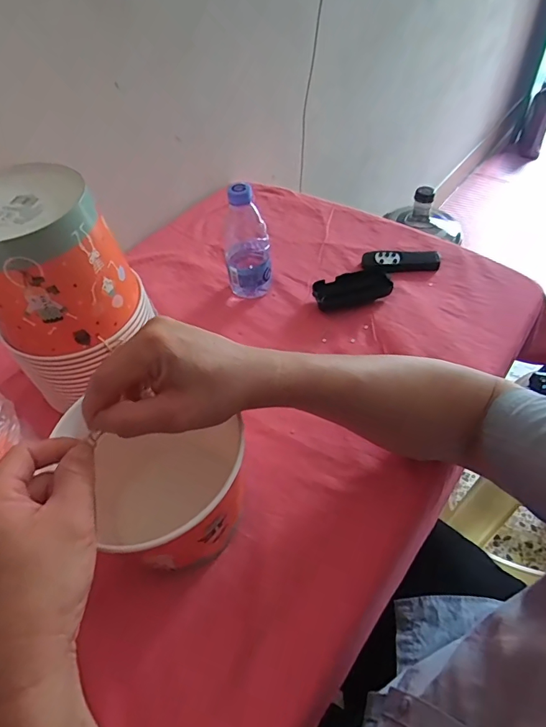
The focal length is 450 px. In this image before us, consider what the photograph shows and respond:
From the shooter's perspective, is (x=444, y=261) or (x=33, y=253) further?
(x=444, y=261)

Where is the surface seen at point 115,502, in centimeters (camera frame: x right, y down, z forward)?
(-15.9, 14.1, 45.1)

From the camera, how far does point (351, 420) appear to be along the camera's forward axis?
15.96 inches

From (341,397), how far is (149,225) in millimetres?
732

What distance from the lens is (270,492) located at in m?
0.470

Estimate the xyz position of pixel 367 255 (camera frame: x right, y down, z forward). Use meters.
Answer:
(0.143, -0.165, 0.678)

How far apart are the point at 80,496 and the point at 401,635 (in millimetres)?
488

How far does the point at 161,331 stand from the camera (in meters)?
0.319

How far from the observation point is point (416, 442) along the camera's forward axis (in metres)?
0.429

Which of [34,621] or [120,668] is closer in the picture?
[34,621]

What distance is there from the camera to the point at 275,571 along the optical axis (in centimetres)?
43.4

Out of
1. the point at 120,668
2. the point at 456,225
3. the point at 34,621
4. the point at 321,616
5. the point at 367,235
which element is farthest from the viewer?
the point at 456,225

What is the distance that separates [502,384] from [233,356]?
0.263m

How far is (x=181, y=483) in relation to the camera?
0.479 m

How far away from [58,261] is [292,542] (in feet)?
1.136

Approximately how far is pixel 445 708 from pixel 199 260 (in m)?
0.619

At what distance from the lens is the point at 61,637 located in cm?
24.0

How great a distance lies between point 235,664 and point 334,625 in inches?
3.87

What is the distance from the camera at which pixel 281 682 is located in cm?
39.7

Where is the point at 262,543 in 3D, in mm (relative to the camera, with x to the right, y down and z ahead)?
(-10, 178, 442)

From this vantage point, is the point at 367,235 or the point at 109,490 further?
the point at 367,235

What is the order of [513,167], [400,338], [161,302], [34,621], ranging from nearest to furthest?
[34,621] → [400,338] → [161,302] → [513,167]

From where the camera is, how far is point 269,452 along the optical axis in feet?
1.647
